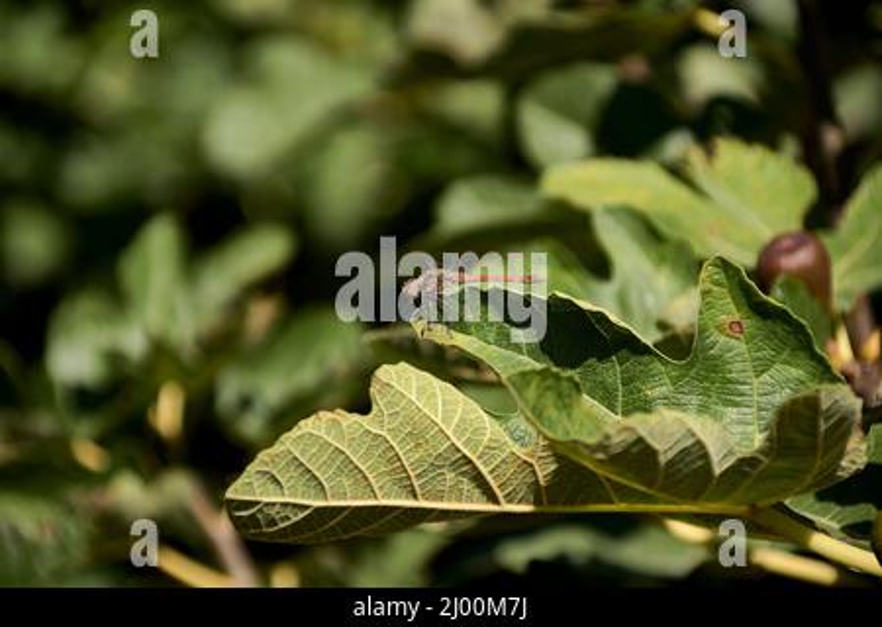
[request] Looking at the ripening fig, how wide is it?
[A] 2 centimeters
[B] 4 centimeters
[reply] [A]
[request] Give an estimate of the distance between the dragonfly on leaf located at (449, 290) and the ripening fig located at (796, 263).
[A] 15 centimeters
[B] 10 centimeters
[reply] [A]
[request] Please tell me how long the large green leaf located at (587, 414) is.
[A] 17 centimeters
[B] 8 centimeters
[reply] [A]
